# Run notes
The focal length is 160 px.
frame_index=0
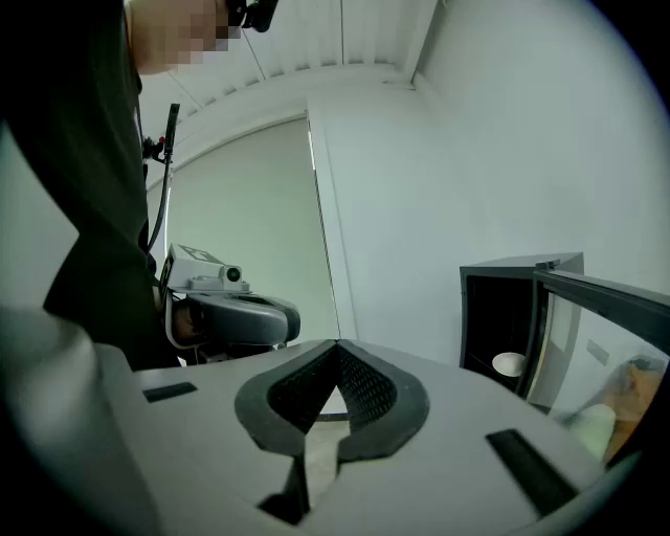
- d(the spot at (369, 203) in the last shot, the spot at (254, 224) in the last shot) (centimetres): 78.6
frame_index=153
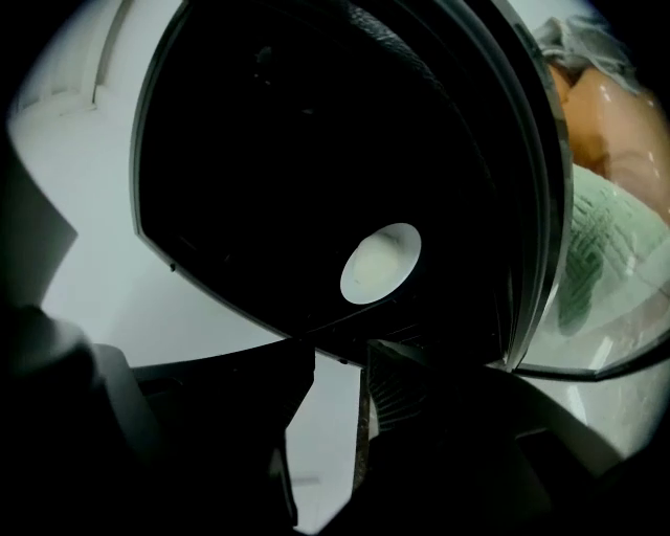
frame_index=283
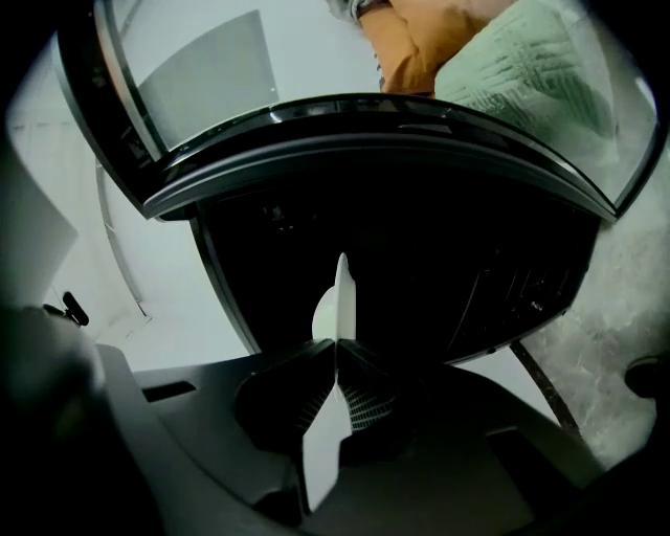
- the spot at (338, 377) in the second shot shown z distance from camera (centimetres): 53.2
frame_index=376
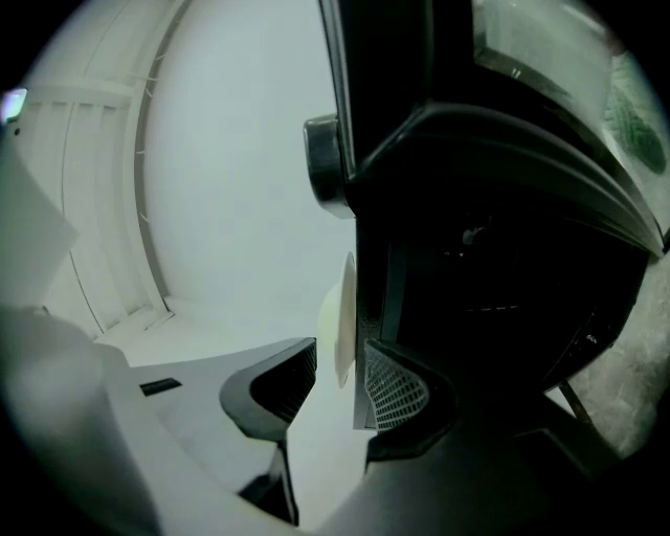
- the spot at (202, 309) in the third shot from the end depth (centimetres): 43.1
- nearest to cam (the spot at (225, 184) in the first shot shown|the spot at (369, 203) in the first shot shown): spot at (369, 203) in the first shot shown
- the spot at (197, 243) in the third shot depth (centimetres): 15.9
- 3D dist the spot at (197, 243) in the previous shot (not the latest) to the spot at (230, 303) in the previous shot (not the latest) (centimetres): 9.4
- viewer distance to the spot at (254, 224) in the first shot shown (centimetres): 102.5
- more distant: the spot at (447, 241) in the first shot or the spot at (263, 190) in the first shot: spot at (263, 190) in the first shot
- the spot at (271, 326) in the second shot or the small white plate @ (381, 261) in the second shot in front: small white plate @ (381, 261) in the second shot
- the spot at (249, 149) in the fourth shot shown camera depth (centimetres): 57.5
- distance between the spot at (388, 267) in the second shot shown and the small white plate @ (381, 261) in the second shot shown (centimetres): 1.3
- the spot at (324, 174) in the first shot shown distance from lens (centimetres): 92.5
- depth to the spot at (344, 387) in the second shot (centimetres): 51.9
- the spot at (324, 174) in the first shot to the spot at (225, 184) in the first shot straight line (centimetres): 84.7
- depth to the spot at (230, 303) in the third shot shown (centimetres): 19.9
